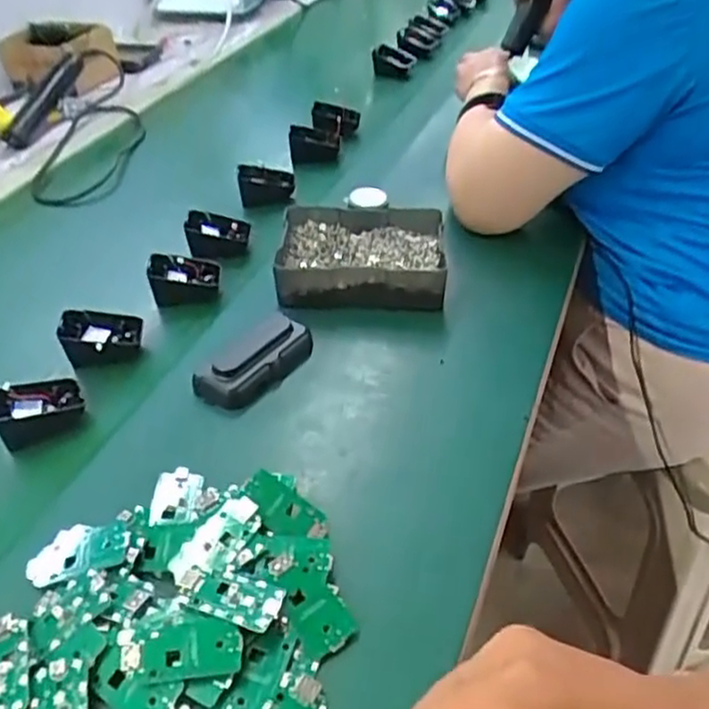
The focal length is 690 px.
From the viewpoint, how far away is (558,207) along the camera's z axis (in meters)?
0.736

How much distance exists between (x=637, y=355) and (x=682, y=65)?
0.958 ft

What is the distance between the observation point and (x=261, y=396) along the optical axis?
22.22 inches

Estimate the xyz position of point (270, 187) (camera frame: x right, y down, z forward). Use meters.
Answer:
(-0.102, -0.203, 0.838)

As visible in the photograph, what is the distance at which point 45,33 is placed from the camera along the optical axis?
1.175m

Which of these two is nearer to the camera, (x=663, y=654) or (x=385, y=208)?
(x=385, y=208)

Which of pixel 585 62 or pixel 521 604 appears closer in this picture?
pixel 585 62

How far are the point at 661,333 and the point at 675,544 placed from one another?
0.293 m

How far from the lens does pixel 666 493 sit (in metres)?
0.861

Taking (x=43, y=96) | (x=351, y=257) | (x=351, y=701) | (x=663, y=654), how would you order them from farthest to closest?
(x=43, y=96) > (x=663, y=654) > (x=351, y=257) > (x=351, y=701)

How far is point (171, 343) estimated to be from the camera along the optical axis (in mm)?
668

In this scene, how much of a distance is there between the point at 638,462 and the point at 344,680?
1.863 feet

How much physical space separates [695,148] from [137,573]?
0.602 meters

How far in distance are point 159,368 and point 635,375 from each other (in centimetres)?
50.7

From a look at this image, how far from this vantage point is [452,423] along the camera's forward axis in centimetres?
54.8

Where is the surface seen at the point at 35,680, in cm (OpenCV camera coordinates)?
(-17.6, 18.0, 38.1)

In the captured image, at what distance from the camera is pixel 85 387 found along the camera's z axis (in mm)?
601

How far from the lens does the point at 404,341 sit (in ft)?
2.063

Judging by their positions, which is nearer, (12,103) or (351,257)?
(351,257)

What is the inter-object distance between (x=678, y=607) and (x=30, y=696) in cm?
76.6

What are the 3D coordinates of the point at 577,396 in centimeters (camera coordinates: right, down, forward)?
(26.4, 5.0, 81.9)

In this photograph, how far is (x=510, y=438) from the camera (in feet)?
1.757

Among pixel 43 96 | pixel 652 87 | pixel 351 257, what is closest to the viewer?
pixel 652 87
